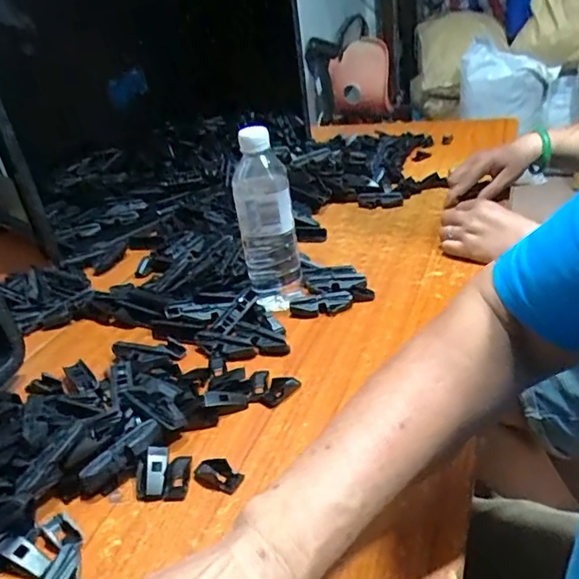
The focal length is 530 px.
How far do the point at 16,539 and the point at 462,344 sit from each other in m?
0.35

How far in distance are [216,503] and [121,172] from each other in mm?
889

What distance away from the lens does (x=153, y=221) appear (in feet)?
3.08

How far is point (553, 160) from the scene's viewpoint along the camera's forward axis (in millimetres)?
875

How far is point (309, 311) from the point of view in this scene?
63.0cm

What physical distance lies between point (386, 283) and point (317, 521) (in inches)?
16.89

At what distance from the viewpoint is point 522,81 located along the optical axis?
2.57 meters

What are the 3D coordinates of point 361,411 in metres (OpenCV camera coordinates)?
(0.044, 0.075, 0.327)

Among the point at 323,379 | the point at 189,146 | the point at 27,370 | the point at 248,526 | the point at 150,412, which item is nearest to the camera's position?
the point at 248,526

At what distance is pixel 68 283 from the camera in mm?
737

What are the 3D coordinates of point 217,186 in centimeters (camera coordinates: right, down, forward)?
(-14.1, -20.2, 104.4)

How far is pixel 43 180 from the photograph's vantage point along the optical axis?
41.60 inches

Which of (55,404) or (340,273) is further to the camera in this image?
(340,273)

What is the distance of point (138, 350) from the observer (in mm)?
589

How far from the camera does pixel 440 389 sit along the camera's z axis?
32.5 centimetres

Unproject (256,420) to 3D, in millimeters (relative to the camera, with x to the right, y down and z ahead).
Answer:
(-31, 121, 494)

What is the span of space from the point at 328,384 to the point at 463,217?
33.0 cm

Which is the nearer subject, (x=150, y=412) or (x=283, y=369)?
(x=150, y=412)

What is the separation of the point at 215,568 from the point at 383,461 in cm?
10.7

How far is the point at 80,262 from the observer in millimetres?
839

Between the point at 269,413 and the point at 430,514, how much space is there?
175mm

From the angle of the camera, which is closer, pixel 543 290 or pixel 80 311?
pixel 543 290

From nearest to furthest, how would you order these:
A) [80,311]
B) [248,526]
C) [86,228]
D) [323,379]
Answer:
[248,526]
[323,379]
[80,311]
[86,228]
